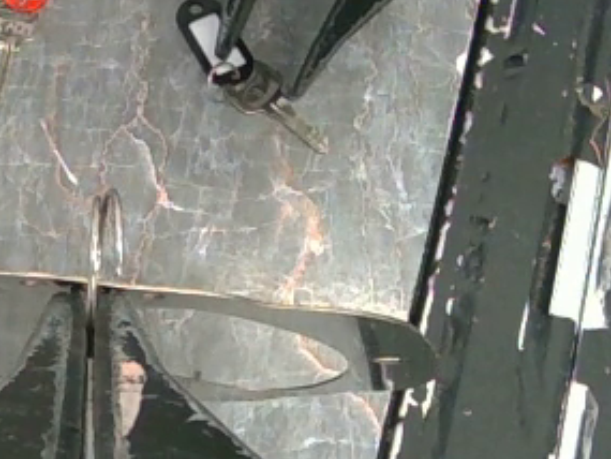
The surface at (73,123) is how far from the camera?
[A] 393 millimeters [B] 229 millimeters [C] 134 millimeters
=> A
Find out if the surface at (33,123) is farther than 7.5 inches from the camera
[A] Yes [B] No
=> A
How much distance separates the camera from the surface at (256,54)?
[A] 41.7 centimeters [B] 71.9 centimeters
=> A
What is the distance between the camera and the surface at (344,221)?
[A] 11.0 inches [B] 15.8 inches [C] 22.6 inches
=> B
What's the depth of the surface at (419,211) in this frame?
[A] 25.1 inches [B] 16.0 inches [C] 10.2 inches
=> B
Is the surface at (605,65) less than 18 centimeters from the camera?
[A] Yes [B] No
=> B
